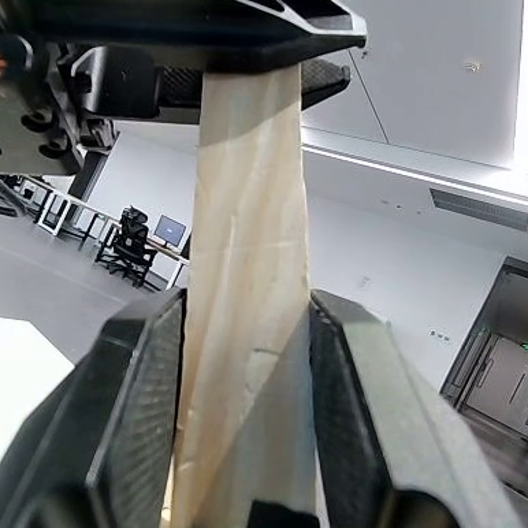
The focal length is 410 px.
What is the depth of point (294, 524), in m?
0.078
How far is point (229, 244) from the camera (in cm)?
9.8
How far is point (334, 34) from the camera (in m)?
0.109
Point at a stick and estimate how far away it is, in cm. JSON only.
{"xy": [246, 443], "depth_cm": 8.3}
